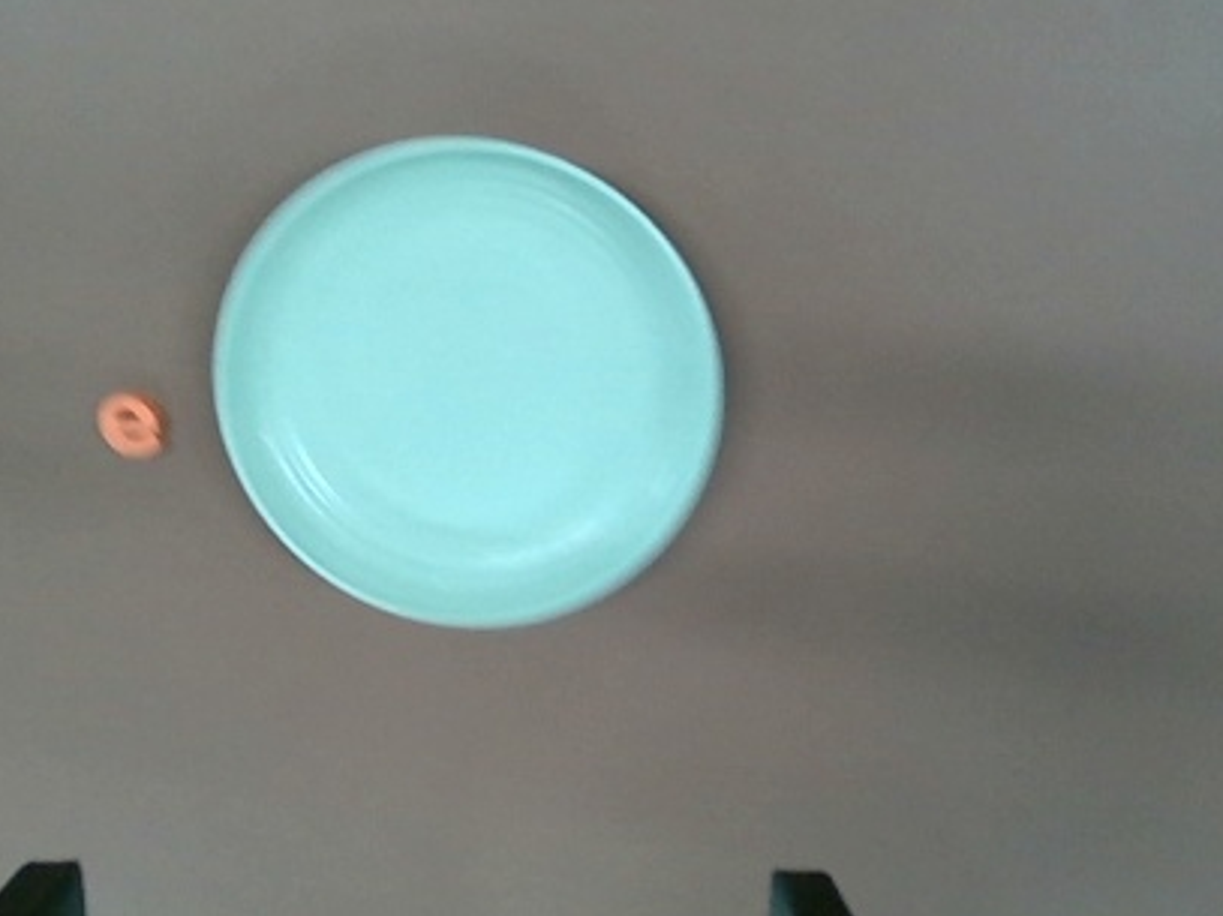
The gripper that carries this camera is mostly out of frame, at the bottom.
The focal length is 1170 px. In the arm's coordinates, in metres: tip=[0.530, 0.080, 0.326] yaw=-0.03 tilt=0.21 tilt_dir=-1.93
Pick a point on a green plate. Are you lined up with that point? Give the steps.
Green plate: at (470, 361)
Spot straight below the gripper: (535, 370)
Error right in the picture ~ -0.026 m
Error up in the picture ~ 0.003 m
Picture right, in the arm's axes = (cos(yaw), sin(yaw)) = (cos(-0.03), sin(-0.03)) = (1.000, -0.030)
Picture up, in the arm's axes = (-sin(yaw), cos(yaw)) = (0.030, 1.000)
Move = error right * picture right + error up * picture up = -0.026 * (1.000, -0.030) + 0.003 * (0.030, 1.000) = (-0.026, 0.004) m
Target = tip + move = (0.530, 0.080) + (-0.026, 0.004) = (0.504, 0.084) m
Distance to move = sqrt((-0.026)**2 + 0.004**2) = 0.026 m
Lined up (within 0.02 m)? 0.026 >= 0.02, so no
